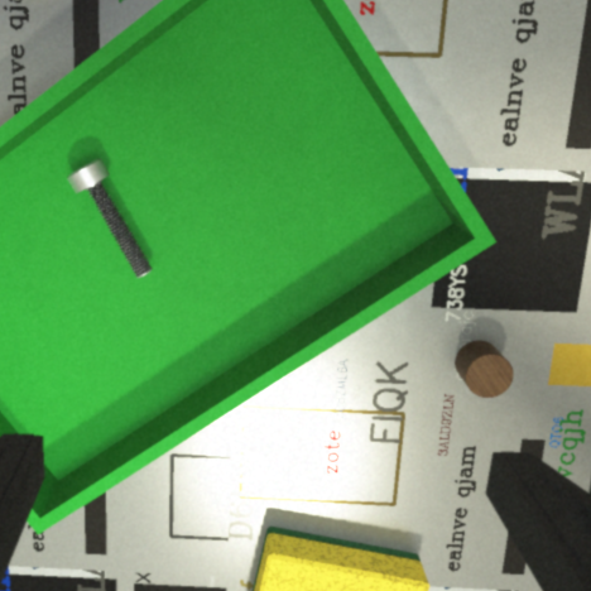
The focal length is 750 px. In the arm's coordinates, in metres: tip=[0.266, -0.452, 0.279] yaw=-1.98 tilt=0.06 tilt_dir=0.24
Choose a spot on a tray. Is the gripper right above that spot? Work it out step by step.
Tray: pixel (222, 207)
Spot straight below the gripper: (254, 194)
Gap right in the image ~ -0.015 m
Gap up in the image ~ -0.008 m
Image right, in the arm's axes = (cos(yaw), sin(yaw)) = (cos(-1.98), sin(-1.98)) = (-0.398, -0.917)
Image up, in the arm's axes = (-sin(yaw), cos(yaw)) = (0.917, -0.398)
Move = gap right * image right + gap up * image up = -0.015 * (-0.398, -0.917) + (-0.008) * (0.917, -0.398) = (-0.001, 0.017) m
New position = tip + move = (0.266, -0.452) + (-0.001, 0.017) = (0.265, -0.435) m
Length of the move = sqrt((-0.001)**2 + 0.017**2) = 0.017 m
Lined up (within 0.02 m)? 0.017 < 0.02, so yes
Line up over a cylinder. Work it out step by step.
Cylinder: pixel (484, 369)
Spot straight below the gripper: (254, 194)
Gap right in the image ~ 0.119 m
Gap up in the image ~ -0.078 m
Image right, in the arm's axes = (cos(yaw), sin(yaw)) = (cos(-1.98), sin(-1.98)) = (-0.398, -0.917)
Image up, in the arm's axes = (-sin(yaw), cos(yaw)) = (0.917, -0.398)
Move = gap right * image right + gap up * image up = 0.119 * (-0.398, -0.917) + (-0.078) * (0.917, -0.398) = (-0.119, -0.078) m
New position = tip + move = (0.266, -0.452) + (-0.119, -0.078) = (0.147, -0.530) m
Length of the move = sqrt((-0.119)**2 + (-0.078)**2) = 0.142 m
Lined up before the move (within 0.02 m)? 0.142 >= 0.02, so no
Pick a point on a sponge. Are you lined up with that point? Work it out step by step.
Sponge: pixel (335, 568)
Spot straight below the gripper: (254, 194)
Gap right in the image ~ 0.053 m
Gap up in the image ~ -0.193 m
Image right, in the arm's axes = (cos(yaw), sin(yaw)) = (cos(-1.98), sin(-1.98)) = (-0.398, -0.917)
Image up, in the arm's axes = (-sin(yaw), cos(yaw)) = (0.917, -0.398)
Move = gap right * image right + gap up * image up = 0.053 * (-0.398, -0.917) + (-0.193) * (0.917, -0.398) = (-0.198, 0.028) m
New position = tip + move = (0.266, -0.452) + (-0.198, 0.028) = (0.068, -0.424) m
Length of the move = sqrt((-0.198)**2 + 0.028**2) = 0.200 m
Lined up (within 0.02 m)? 0.200 >= 0.02, so no
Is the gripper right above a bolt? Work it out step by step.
Bolt: pixel (110, 212)
Spot straight below the gripper: (254, 194)
Gap right in the image ~ -0.070 m
Gap up in the image ~ -0.011 m
Image right, in the arm's axes = (cos(yaw), sin(yaw)) = (cos(-1.98), sin(-1.98)) = (-0.398, -0.917)
Image up, in the arm's axes = (-sin(yaw), cos(yaw)) = (0.917, -0.398)
Move = gap right * image right + gap up * image up = -0.070 * (-0.398, -0.917) + (-0.011) * (0.917, -0.398) = (0.018, 0.069) m
New position = tip + move = (0.266, -0.452) + (0.018, 0.069) = (0.284, -0.383) m
Length of the move = sqrt(0.018**2 + 0.069**2) = 0.071 m
Lined up (within 0.02 m)? 0.071 >= 0.02, so no
